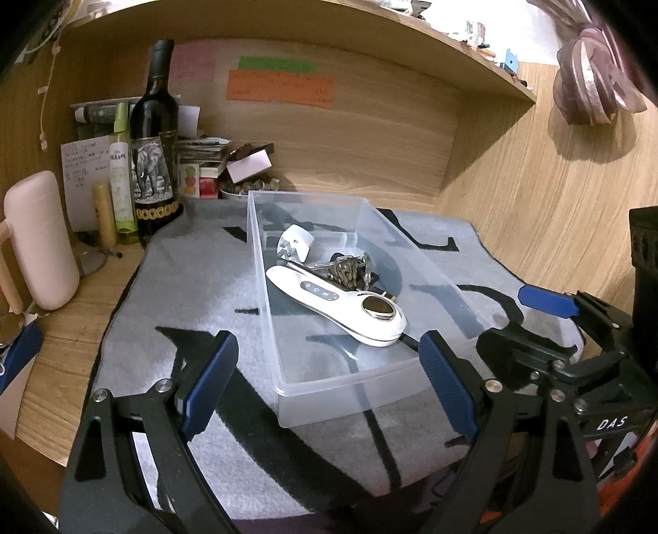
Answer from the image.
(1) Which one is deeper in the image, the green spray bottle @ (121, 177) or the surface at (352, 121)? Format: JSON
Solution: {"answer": "surface at (352, 121)"}
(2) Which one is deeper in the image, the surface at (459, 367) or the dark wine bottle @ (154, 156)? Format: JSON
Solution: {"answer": "dark wine bottle @ (154, 156)"}
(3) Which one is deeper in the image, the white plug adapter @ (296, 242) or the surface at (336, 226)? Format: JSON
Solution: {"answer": "surface at (336, 226)"}
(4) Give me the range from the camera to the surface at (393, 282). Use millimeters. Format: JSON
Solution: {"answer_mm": 281}
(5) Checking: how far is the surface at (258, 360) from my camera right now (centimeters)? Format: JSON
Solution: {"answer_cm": 19}
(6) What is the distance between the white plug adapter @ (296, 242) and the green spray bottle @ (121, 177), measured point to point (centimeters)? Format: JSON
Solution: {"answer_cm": 27}
